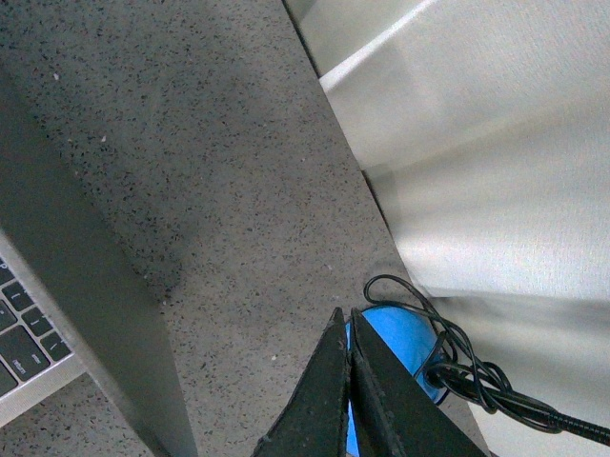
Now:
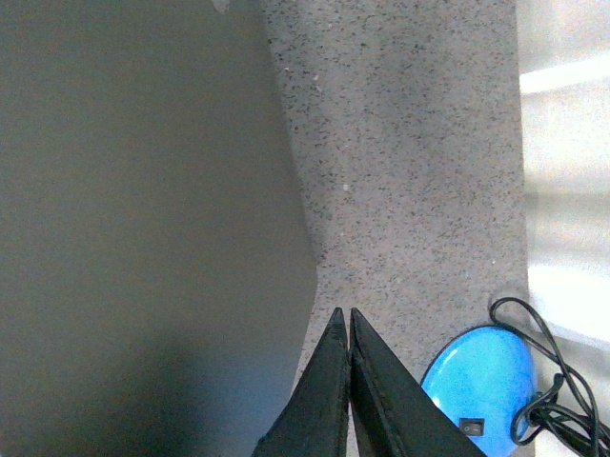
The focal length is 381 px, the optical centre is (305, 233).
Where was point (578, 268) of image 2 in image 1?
[429, 229]
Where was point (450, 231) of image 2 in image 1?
[296, 234]
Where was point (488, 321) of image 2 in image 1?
[368, 303]
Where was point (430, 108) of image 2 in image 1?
[233, 131]
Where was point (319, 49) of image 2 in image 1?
[98, 113]
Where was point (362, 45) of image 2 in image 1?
[142, 97]
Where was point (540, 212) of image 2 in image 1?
[391, 189]
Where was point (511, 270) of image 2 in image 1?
[376, 250]
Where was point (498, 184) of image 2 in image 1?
[332, 177]
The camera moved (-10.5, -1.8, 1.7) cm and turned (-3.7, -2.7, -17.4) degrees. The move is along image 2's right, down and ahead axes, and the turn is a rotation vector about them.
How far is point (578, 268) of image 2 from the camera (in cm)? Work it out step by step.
In image 1: (429, 229)
Lens distortion: small
With the camera's turn undone = (429, 229) rotated by (3.7, 2.7, 17.4) degrees = (448, 245)
Disparity in x = 448 - 578 = -130 px
Pixels from centre = 448 - 305 = 143 px
Depth = (focal length * move right - pixels from centre * move ahead) / disparity = (381 * (-10.5) - 143 * 1.7) / (-130) = (-4000.5 - 243.1) / (-130) = -4243.6 / (-130) = 32.6 cm
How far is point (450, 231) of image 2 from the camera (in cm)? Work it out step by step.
In image 1: (296, 234)
Lens distortion: small
With the camera's turn undone = (296, 234) rotated by (3.7, 2.7, 17.4) degrees = (318, 210)
Disparity in x = 318 - 450 = -132 px
Pixels from centre = 318 - 305 = 13 px
Depth = (focal length * move right - pixels from centre * move ahead) / disparity = (381 * (-10.5) - 13 * 1.7) / (-132) = (-4000.5 - 22.1) / (-132) = -4022.6 / (-132) = 30.5 cm
